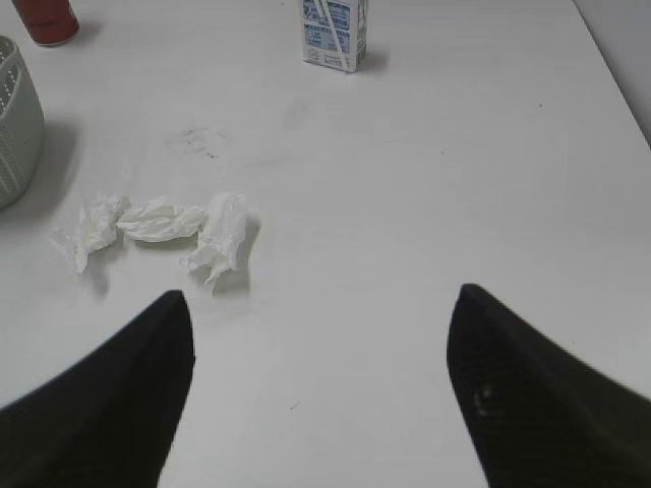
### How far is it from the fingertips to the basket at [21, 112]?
41.6cm.

